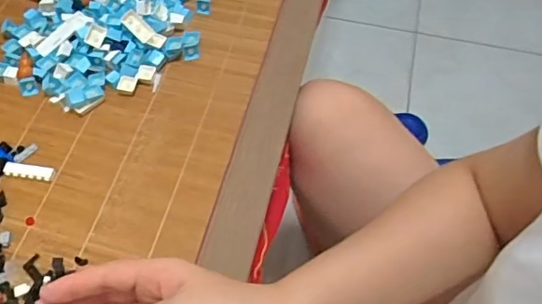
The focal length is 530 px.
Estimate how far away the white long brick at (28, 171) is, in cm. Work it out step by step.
Opposite edges: (3, 168), (54, 176)
Real size ≈ 4.9 cm
Size in pixels = sqrt((54 - 3)^2 + (176 - 168)^2) = 52 px
Distance = focal length * real size / size in pixels = 530 * 4.9 / 52 = 49.9 cm
